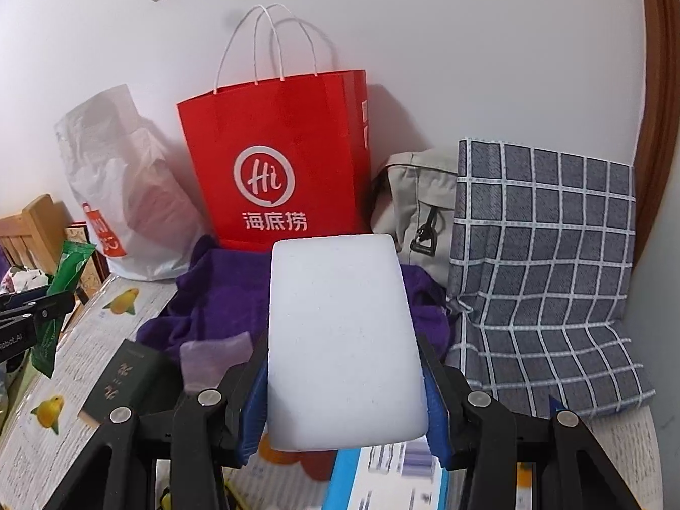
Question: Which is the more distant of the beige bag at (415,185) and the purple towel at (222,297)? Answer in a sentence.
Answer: As for the beige bag at (415,185) and the purple towel at (222,297), the farther away is the purple towel.

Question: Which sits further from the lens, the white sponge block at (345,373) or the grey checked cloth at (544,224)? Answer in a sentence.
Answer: Of the grey checked cloth at (544,224) and the white sponge block at (345,373), the one sitting further away is the grey checked cloth.

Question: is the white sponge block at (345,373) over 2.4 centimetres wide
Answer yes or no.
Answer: Yes

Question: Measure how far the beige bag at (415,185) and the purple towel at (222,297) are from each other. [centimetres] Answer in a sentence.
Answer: Measured in 3D, the distance from the beige bag at (415,185) to the purple towel at (222,297) is 30.8 centimetres.

